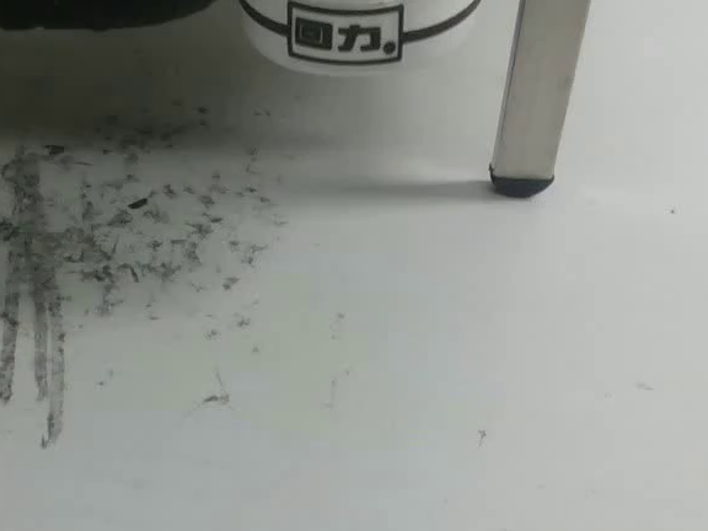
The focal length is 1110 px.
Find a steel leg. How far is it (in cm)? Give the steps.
Pixel: (551, 42)
Edge pixels: (509, 68), (573, 81)
Span in pixels = √((573 − 509)² + (81 − 68)²) = 65 px
Actual span ≈ 2.1 cm
Depth = focal length × actual span ÷ span in pixels = 1110 × 2.1 ÷ 65 = 35.9 cm
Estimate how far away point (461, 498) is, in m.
0.290
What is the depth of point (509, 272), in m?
0.358
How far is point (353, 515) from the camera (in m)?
0.285
